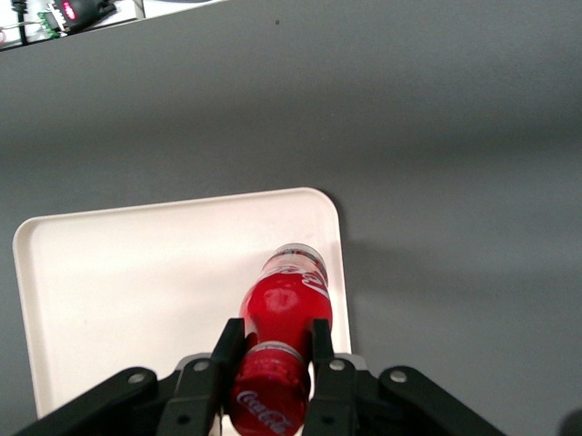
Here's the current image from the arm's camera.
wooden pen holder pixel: Not found.
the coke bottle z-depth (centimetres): 14.9
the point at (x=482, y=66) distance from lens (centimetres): 33.0
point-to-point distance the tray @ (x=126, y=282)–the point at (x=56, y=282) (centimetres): 8.9
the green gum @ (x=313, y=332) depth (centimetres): No green gum visible.
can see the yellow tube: No.
